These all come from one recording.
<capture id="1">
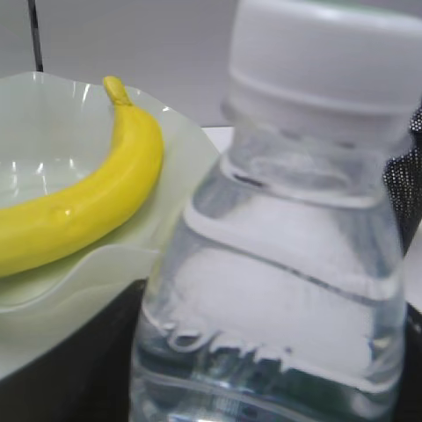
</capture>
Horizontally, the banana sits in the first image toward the left.
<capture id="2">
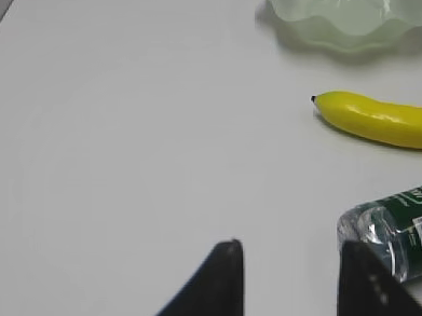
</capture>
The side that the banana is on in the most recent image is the right.
